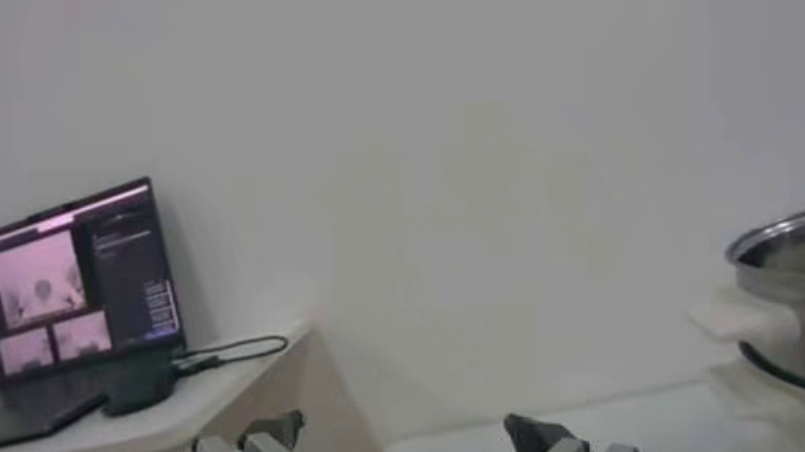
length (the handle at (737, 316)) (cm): 7
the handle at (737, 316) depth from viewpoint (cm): 34
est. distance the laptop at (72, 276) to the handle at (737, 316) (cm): 82
